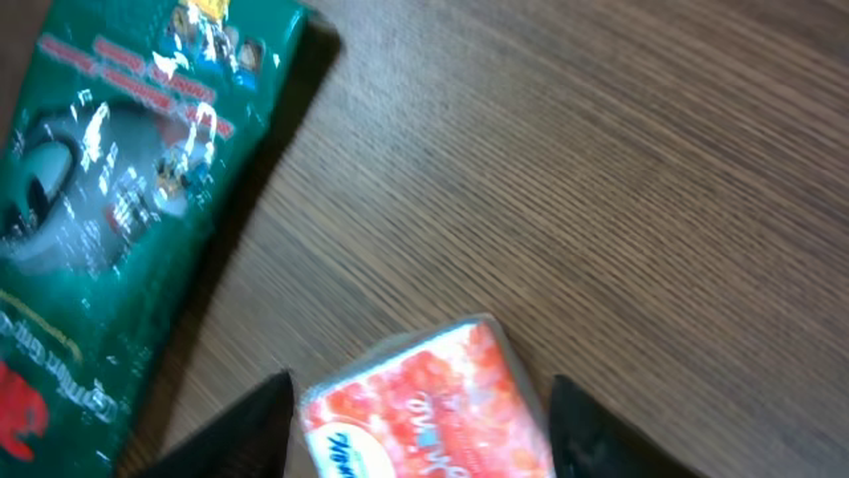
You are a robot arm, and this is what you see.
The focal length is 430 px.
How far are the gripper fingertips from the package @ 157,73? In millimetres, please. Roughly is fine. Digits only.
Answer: 177
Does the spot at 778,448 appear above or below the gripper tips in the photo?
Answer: below
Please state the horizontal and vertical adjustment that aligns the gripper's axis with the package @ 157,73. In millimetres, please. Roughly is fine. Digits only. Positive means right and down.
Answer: [-114, -59]
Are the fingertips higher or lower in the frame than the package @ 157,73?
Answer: lower
